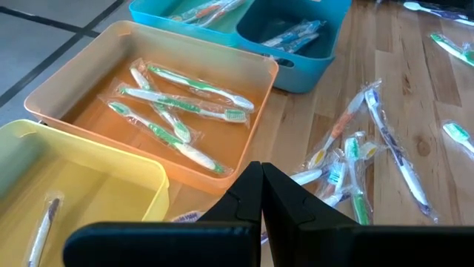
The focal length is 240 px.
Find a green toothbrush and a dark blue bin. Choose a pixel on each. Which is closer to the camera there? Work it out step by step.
Green toothbrush: at (232, 115), depth: about 33.0 cm
Dark blue bin: at (272, 15), depth: about 45.6 cm
Compare the depths: 33.0 < 45.6
Closer: green toothbrush
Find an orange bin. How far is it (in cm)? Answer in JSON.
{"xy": [64, 103], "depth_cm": 31.2}
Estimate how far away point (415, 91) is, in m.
0.385
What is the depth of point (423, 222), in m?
0.268
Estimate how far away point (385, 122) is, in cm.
34.2
